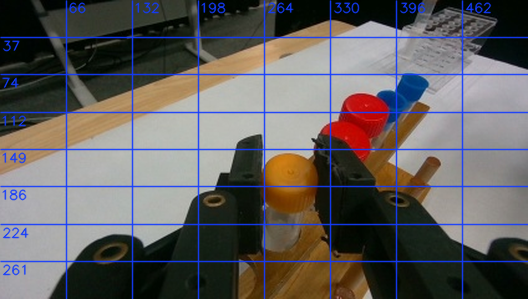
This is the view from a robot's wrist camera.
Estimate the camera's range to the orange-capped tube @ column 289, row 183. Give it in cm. about 8.6 cm
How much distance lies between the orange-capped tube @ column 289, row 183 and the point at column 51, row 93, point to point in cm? about 180.3 cm
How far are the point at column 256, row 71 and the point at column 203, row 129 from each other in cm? about 15.2 cm
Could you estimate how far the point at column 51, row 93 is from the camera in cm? about 144.1 cm
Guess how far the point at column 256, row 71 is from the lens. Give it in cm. about 41.5 cm
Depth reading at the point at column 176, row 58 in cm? about 176.5 cm
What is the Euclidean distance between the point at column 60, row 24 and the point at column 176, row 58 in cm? about 62.6 cm
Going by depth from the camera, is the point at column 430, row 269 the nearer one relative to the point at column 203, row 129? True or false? true
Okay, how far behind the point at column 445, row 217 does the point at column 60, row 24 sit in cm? about 105.3 cm
